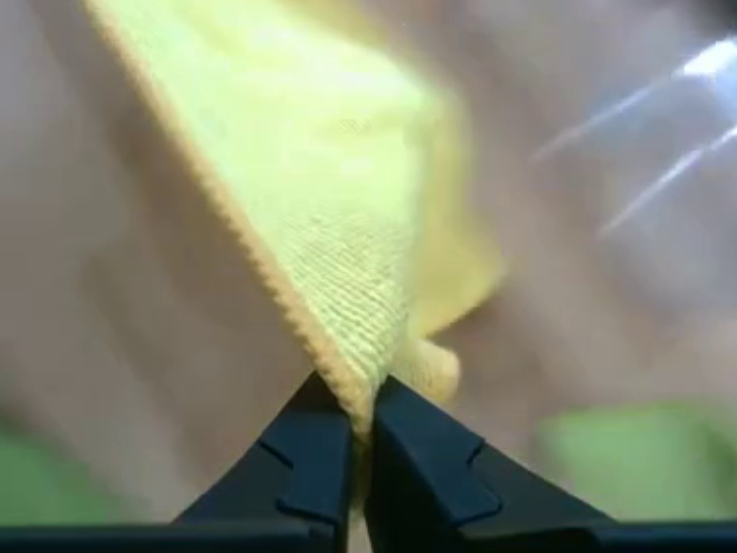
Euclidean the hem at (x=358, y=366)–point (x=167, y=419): 24.6 centimetres
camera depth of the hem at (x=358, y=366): 9.4 centimetres
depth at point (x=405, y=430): 8.0 centimetres
